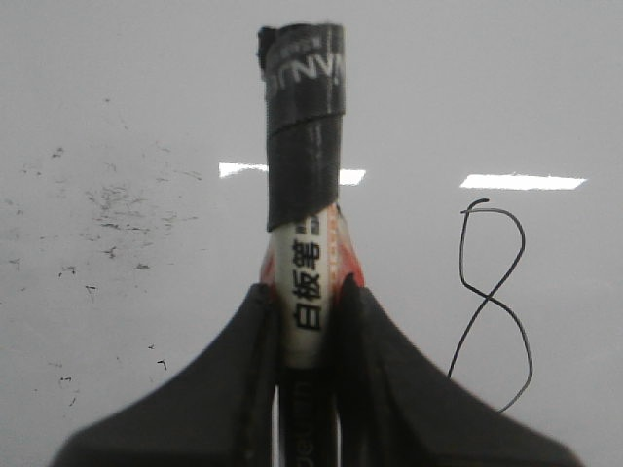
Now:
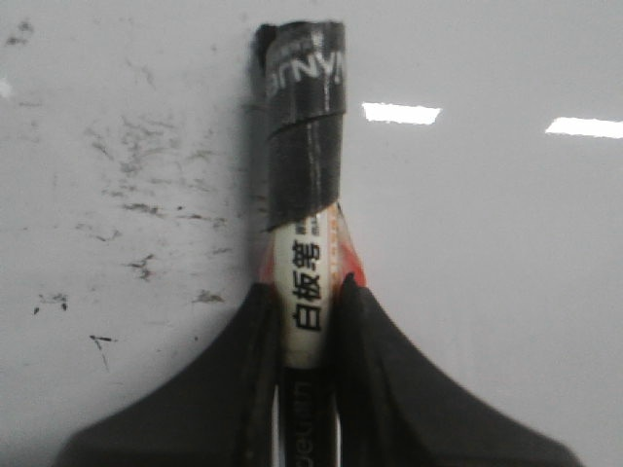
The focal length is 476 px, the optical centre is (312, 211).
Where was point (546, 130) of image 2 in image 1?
hidden
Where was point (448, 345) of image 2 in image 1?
hidden
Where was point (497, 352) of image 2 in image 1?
hidden
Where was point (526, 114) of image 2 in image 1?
hidden
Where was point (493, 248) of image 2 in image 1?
hidden
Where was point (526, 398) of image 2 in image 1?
hidden
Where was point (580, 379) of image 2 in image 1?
hidden
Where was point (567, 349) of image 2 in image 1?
hidden
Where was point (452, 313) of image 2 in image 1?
hidden
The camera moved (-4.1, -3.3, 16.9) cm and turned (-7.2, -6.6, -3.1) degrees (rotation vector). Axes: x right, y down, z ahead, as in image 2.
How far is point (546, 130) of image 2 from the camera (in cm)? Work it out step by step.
Same point in image 1: hidden, so can't triangulate
Depth by eye ≈ 14.2 cm
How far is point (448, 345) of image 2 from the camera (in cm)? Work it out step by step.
Same point in image 1: hidden, so can't triangulate
Depth by eye ≈ 14.8 cm
